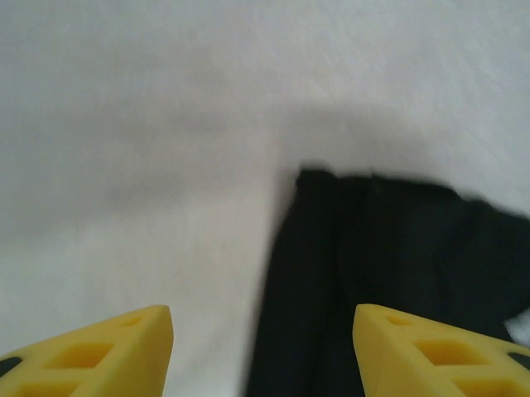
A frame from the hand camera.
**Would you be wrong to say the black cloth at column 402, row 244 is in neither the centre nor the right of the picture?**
Yes

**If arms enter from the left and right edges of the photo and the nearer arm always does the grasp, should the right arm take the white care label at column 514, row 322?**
Yes

